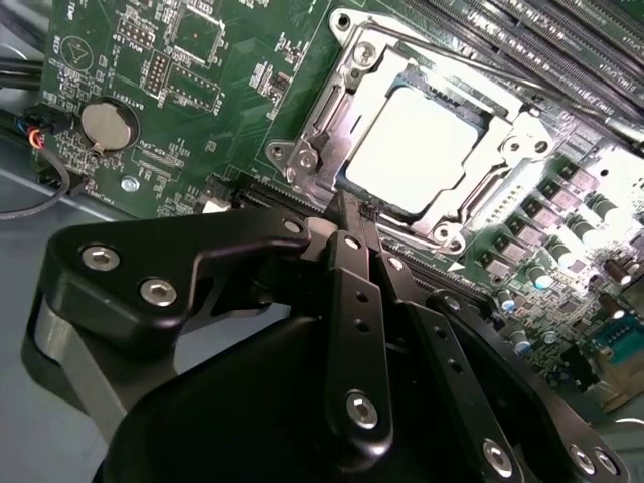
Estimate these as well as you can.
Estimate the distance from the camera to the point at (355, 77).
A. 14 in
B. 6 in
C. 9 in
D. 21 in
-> B
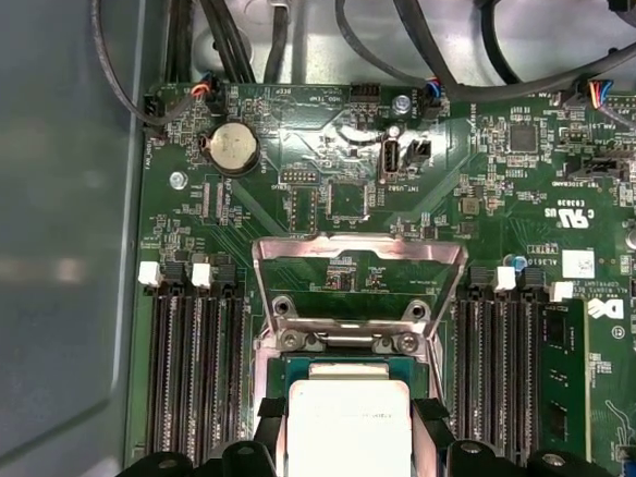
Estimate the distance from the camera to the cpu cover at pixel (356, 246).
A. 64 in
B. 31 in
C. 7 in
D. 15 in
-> C
